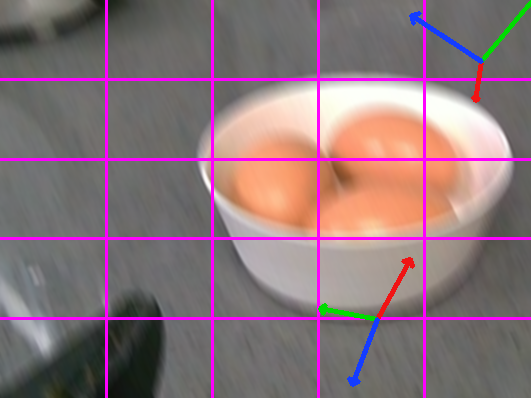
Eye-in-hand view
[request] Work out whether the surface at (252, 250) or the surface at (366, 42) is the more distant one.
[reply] The surface at (366, 42)
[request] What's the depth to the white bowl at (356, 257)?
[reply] About 25.3 centimeters
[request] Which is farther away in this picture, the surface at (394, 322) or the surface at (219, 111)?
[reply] The surface at (219, 111)
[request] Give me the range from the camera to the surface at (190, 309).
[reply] About 29.7 centimeters
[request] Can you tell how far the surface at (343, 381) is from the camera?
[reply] About 25.9 centimeters
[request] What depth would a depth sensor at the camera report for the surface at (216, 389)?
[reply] About 26.3 centimeters
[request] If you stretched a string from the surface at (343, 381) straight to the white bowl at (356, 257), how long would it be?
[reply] About 4.3 centimeters
